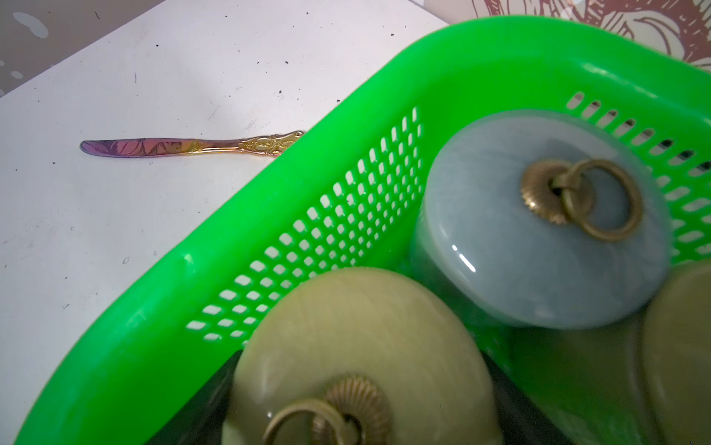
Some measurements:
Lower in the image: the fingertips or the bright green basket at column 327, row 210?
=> the fingertips
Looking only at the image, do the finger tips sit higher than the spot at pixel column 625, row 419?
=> yes
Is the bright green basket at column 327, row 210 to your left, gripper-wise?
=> yes
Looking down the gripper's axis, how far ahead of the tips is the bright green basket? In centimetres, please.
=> 4
